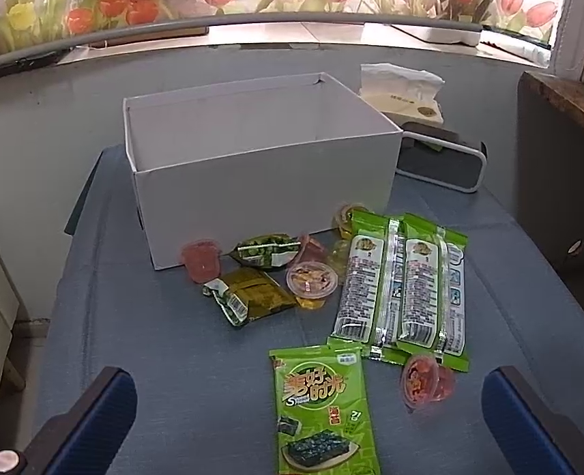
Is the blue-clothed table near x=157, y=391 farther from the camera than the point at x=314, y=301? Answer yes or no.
No

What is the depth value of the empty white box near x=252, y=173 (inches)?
15.8 in

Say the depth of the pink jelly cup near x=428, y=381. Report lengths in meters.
0.308 m

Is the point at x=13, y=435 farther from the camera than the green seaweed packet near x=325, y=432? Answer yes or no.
Yes

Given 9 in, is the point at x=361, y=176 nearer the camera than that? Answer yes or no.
No

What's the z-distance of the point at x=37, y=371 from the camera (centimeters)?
94.8 cm

